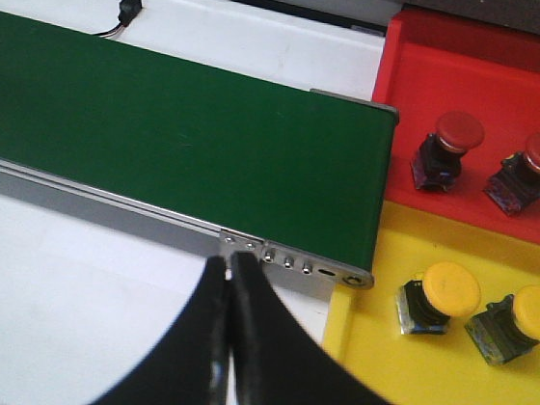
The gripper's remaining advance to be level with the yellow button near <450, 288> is 169 mm.
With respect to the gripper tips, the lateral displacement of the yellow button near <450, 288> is 142 mm right.
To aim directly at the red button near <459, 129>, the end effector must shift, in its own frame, down.
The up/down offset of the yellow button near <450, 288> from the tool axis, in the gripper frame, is 118 mm down.
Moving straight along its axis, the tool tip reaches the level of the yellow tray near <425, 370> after 181 mm.
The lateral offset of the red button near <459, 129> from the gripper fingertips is 179 mm right.
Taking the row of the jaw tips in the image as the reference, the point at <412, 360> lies below it.
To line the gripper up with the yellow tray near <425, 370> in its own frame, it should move 141 mm right and 198 mm down.
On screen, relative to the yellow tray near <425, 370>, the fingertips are higher.
